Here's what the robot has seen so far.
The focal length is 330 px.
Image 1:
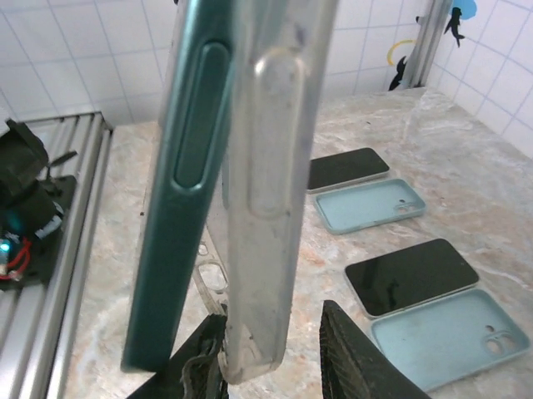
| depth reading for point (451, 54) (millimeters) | 691 |
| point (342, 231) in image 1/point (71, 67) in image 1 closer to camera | point (342, 231) in image 1 |
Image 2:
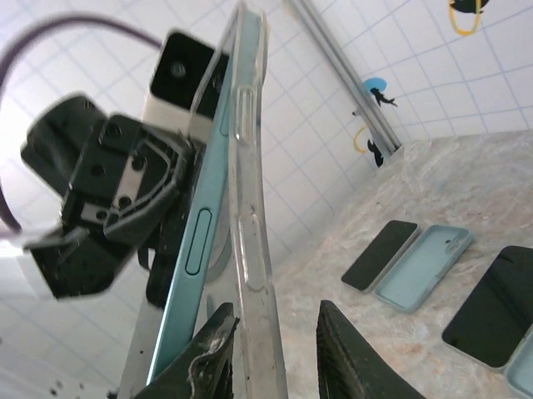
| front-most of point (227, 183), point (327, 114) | point (227, 183) |
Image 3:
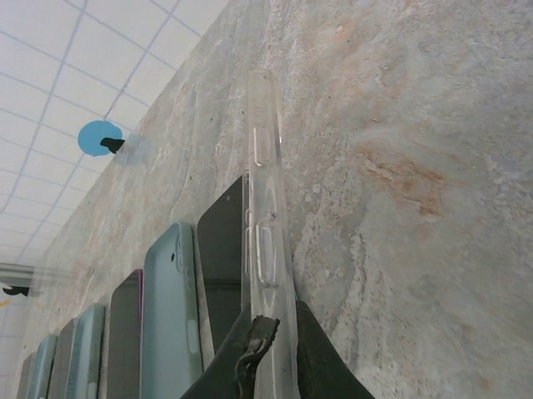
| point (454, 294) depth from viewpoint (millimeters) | 120 |
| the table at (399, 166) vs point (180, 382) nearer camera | table at (399, 166) |
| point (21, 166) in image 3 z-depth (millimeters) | 548 |
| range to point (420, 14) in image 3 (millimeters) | 165 |
